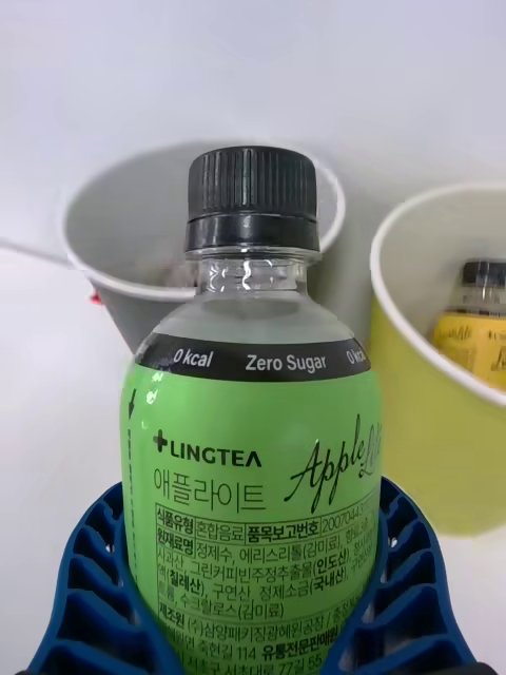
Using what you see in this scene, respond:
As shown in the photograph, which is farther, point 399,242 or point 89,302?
point 89,302

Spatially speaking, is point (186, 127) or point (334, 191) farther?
point (186, 127)

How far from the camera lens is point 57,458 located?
0.420m

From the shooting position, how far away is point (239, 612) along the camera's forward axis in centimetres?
8.8

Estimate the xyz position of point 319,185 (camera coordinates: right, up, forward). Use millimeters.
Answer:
(54, 121, 325)

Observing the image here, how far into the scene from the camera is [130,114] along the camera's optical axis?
15.09 inches

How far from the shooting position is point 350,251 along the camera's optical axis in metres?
0.393

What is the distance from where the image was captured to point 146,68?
33.7 centimetres

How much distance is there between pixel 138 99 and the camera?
36.5 centimetres

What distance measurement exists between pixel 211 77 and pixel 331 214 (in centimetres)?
15.1

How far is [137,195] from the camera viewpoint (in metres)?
0.375

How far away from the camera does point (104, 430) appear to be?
43.7 cm

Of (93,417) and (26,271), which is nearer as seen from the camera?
(93,417)

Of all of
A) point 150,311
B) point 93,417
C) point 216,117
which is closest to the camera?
point 150,311

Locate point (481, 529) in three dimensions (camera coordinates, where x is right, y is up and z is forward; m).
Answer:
(0.194, -0.162, 0.345)

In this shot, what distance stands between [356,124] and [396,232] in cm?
9.4

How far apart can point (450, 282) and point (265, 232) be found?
11.48 inches

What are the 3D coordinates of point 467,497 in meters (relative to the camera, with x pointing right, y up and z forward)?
(0.150, -0.111, 0.285)

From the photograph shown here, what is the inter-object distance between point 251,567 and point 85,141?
46.0 cm

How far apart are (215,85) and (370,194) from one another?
5.99 inches

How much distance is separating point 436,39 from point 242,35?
132 mm

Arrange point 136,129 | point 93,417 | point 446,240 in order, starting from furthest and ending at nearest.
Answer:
point 93,417, point 136,129, point 446,240

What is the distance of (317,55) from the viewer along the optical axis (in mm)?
286
